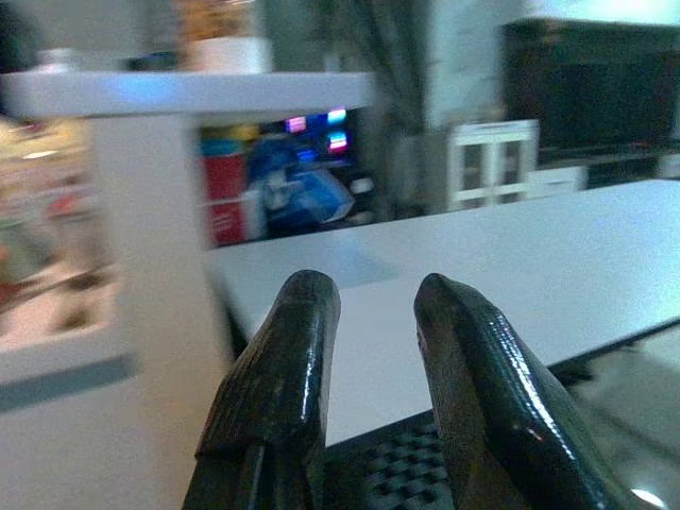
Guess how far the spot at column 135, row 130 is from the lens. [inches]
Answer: I'd say 15.3 in.
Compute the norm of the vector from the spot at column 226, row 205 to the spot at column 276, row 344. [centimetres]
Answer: About 98.6 cm.
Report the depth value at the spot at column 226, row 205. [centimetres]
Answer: The camera is 100.9 cm from the spot at column 226, row 205.
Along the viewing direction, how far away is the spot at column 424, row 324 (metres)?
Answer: Maybe 0.086 m.
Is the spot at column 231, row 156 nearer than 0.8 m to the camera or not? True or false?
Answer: False.
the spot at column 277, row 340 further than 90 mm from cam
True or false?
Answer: False.
